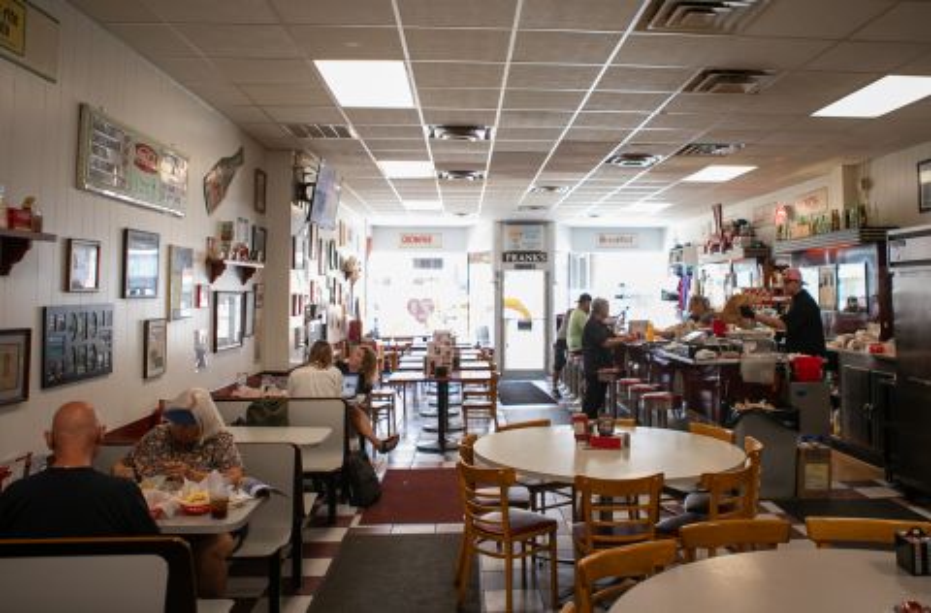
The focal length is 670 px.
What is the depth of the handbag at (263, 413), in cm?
512.1
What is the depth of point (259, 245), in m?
7.20
